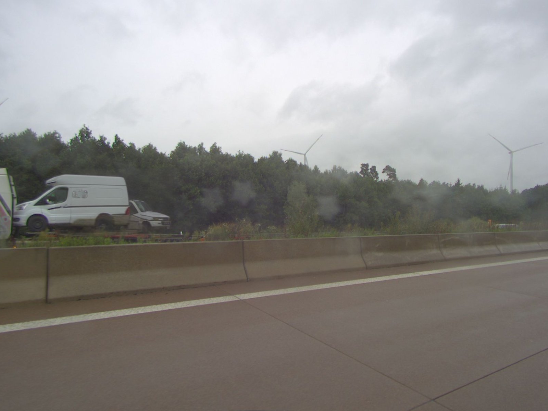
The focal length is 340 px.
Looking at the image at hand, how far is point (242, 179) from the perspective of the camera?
5993 cm

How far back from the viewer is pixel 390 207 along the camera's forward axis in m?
11.3

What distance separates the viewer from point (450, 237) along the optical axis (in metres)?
11.4

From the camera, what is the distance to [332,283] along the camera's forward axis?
22.2 ft

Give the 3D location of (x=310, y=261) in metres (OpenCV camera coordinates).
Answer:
(0.85, 1.27, 7.97)

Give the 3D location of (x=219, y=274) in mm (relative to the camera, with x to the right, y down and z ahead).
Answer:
(-1096, 1315, 6611)

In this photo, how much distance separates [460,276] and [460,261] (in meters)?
2.43

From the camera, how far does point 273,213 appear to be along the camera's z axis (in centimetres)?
6285

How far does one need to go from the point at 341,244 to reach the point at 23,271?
6.67 metres

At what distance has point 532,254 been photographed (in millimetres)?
12202

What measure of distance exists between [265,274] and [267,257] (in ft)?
1.29

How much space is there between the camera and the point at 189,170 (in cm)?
5505

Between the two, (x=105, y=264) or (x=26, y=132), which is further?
(x=26, y=132)

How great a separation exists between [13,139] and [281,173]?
42597 millimetres

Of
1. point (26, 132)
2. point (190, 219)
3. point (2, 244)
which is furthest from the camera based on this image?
point (26, 132)

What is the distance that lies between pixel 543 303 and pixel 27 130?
6069 cm

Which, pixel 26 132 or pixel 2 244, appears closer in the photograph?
pixel 2 244

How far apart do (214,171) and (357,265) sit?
5054cm

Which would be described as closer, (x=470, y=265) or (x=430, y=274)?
(x=430, y=274)

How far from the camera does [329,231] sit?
8.85 m

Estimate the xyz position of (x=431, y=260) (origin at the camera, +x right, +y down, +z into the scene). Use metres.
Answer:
(4.61, 1.55, 10.14)

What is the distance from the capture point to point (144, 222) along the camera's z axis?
16.9m

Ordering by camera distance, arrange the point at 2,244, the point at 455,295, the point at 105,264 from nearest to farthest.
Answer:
1. the point at 105,264
2. the point at 455,295
3. the point at 2,244
